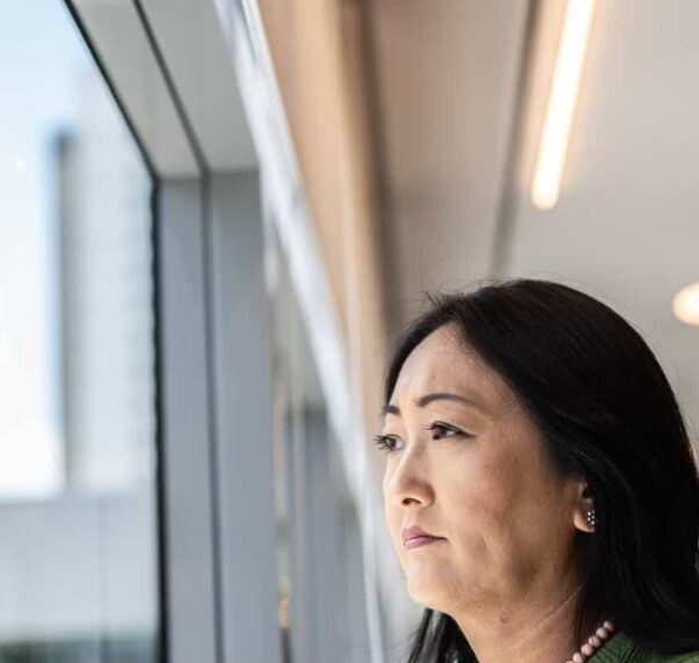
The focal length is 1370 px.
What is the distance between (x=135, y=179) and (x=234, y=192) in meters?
0.17

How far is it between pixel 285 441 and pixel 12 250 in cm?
98

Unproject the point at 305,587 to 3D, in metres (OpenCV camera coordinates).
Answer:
(-0.07, 0.43, 2.29)

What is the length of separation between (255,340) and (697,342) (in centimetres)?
454

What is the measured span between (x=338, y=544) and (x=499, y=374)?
2.89m

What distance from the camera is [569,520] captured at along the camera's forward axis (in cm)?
110

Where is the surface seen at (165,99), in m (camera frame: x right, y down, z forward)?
(-0.21, -0.27, 1.63)

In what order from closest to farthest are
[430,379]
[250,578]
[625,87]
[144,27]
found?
[430,379] < [144,27] < [250,578] < [625,87]

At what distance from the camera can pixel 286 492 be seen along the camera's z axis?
2.06 metres

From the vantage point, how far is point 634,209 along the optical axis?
173 inches

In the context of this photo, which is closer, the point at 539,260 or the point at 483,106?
the point at 483,106

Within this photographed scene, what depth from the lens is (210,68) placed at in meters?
1.54

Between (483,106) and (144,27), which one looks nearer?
(144,27)

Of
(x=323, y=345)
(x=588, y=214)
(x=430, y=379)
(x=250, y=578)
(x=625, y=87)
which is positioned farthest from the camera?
(x=588, y=214)

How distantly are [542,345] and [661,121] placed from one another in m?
2.79

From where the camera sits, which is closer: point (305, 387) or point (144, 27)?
point (144, 27)

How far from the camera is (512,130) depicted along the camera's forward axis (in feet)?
12.3

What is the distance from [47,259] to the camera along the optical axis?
47.9 inches

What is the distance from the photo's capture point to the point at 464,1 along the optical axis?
10.2 ft

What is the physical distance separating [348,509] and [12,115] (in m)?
3.47

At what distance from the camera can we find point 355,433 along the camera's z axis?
3429 mm

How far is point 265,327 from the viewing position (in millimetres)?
1816

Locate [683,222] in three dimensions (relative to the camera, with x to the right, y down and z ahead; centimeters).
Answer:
(112, -37, 455)
